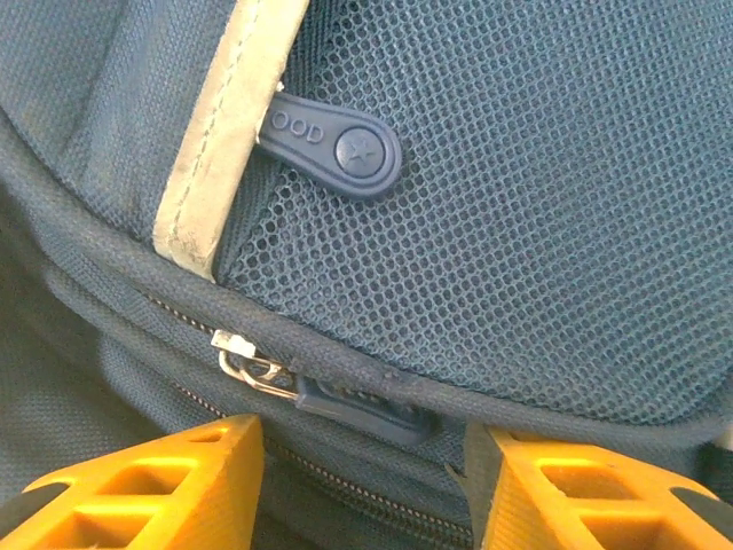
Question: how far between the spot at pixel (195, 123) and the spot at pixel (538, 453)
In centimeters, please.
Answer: 7.7 cm

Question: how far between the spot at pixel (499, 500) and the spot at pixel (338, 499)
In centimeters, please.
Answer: 4.9 cm

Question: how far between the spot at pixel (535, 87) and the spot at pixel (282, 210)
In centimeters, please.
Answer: 5.1 cm

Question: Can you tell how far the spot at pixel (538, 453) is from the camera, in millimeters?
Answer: 74 mm

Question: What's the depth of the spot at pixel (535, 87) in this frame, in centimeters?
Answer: 8.1 cm

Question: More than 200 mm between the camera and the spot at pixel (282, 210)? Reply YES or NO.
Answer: NO

